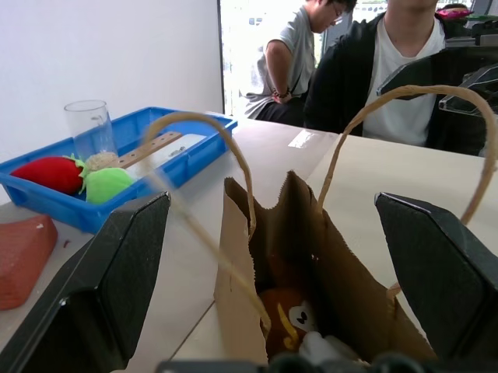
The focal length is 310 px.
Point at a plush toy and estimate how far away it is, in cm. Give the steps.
Position in the image: (104, 183)
Endpoints: (86, 195), (124, 170)
Span in pixels = sqrt((124 - 86)^2 + (195 - 170)^2) = 45 px
Actual span ≈ 6.2 cm
Distance = focal length * actual span / span in pixels = 310 * 6.2 / 45 = 42.7 cm
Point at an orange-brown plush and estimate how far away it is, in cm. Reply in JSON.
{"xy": [289, 311], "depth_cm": 26.4}
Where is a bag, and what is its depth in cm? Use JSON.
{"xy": [298, 221], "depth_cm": 27.2}
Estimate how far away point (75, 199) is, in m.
0.40
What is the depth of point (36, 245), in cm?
36.1
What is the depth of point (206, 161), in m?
0.59
